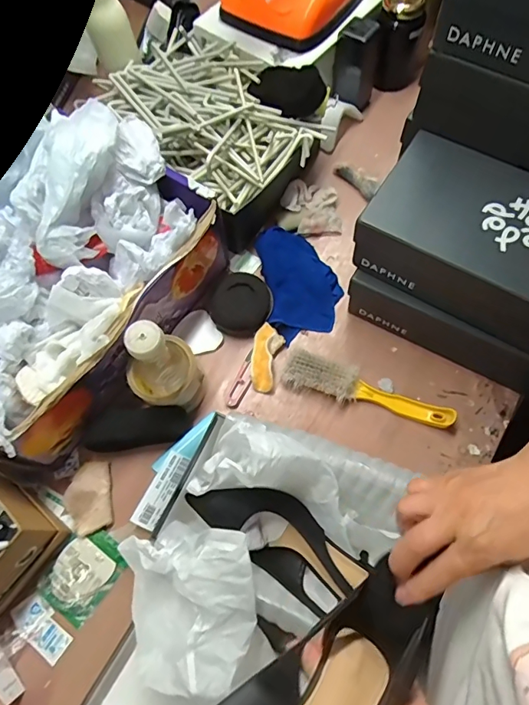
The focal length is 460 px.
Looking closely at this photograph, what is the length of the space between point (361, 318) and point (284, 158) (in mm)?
255

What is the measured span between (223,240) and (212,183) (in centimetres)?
9.4

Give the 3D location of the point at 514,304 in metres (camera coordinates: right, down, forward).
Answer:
(0.262, -0.050, 0.478)

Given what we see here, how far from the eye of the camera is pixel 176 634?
0.472 m

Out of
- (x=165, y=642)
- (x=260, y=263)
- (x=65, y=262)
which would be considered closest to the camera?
(x=165, y=642)

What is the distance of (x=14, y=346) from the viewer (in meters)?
0.514

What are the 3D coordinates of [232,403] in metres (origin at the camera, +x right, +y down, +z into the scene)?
(-0.044, 0.070, 0.630)

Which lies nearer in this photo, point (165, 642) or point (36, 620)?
point (165, 642)

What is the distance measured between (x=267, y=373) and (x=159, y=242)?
0.218 m

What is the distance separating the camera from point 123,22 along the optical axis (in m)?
0.712

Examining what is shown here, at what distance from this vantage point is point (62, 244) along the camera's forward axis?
52.3 centimetres

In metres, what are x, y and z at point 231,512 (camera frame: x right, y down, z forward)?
(-0.038, 0.186, 0.531)

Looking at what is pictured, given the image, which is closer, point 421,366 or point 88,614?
point 88,614

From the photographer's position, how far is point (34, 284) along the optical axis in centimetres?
52.7

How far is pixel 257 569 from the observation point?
1.667ft

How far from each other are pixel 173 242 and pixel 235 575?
0.383 meters

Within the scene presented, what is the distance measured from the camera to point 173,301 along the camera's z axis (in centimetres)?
60.5

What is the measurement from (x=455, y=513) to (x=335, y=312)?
390mm

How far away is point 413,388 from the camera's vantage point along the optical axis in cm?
63.6

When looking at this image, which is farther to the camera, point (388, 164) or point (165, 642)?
point (388, 164)

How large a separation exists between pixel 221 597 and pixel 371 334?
0.392 meters

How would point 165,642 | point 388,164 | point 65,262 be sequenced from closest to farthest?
point 165,642 → point 65,262 → point 388,164

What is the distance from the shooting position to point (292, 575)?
50.4cm
